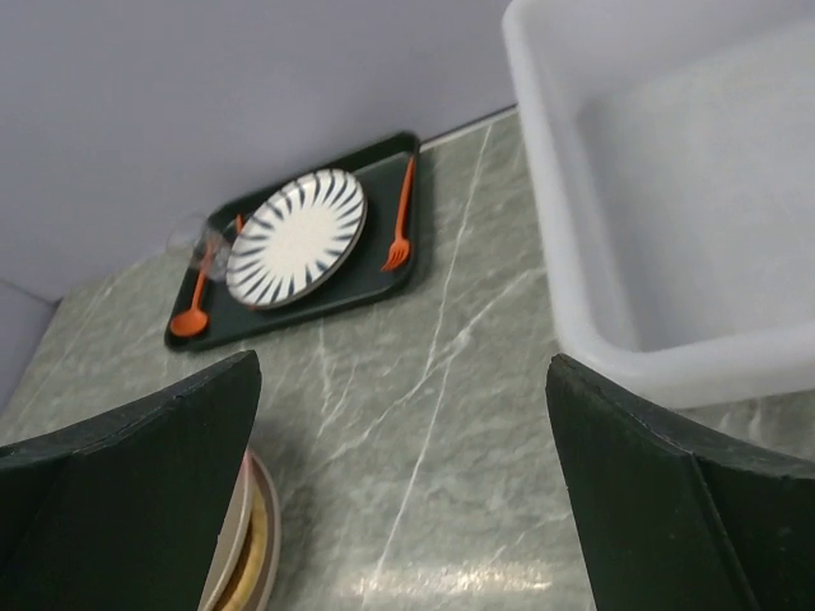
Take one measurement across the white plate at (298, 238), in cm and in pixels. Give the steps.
Real span ≈ 20.1 cm
Edge pixels: (236, 300), (356, 180)
Apparent span = √((356 - 236)² + (300 - 180)²) = 170 px
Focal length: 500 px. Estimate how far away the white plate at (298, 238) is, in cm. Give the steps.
Depth = focal length · real span / apparent span = 500 · 20.1 / 170 = 59.1 cm
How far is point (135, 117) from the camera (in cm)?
59.6
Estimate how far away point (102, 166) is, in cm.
65.3
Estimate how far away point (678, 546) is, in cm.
7.3
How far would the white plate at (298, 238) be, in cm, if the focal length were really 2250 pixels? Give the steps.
Depth = focal length · real span / apparent span = 2250 · 20.1 / 170 = 266.0 cm
